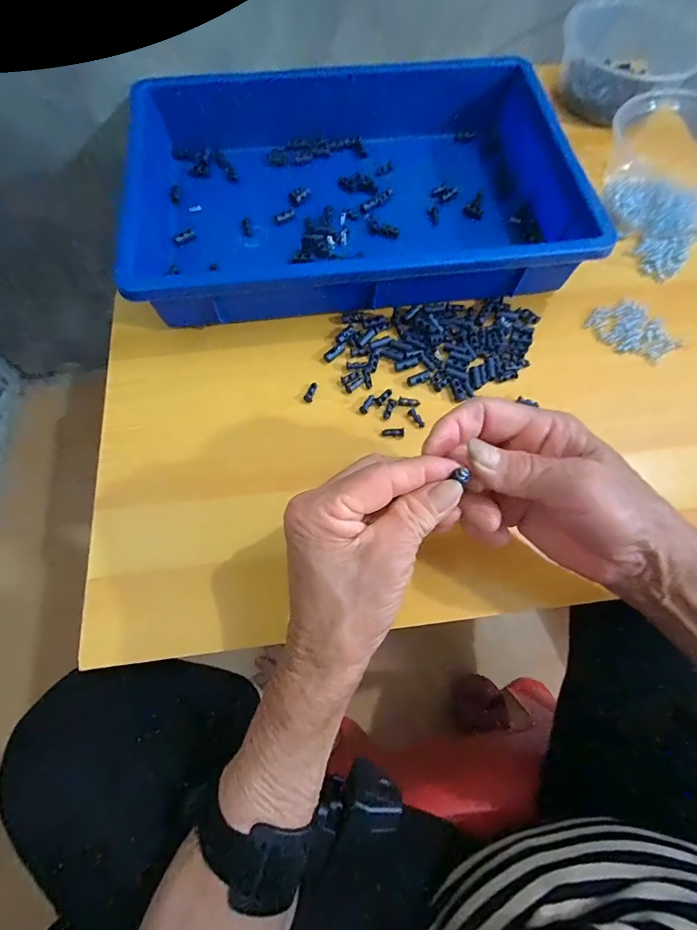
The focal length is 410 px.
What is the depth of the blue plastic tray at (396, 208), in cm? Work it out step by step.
Edges: (117, 248), (610, 217)
Physical size ~ 44.3 cm
Apparent size = sqrt((610 - 117)**2 + (248 - 217)**2) = 494 px
Depth = focal length * physical size / apparent size = 410 * 44.3 / 494 = 36.8 cm
